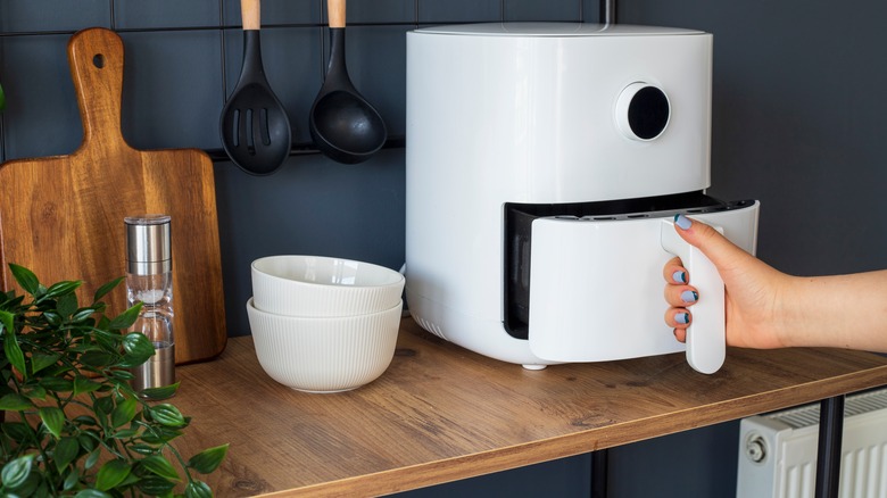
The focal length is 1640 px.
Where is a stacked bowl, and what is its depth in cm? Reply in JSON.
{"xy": [324, 321], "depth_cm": 137.8}
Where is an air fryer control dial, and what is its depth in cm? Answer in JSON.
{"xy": [643, 111], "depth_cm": 140.9}
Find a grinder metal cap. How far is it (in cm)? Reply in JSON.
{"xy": [148, 245], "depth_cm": 137.3}
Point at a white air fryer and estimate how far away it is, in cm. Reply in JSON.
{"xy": [560, 190], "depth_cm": 140.6}
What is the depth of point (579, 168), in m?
1.405
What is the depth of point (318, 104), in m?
1.562
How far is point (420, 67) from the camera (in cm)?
149.2
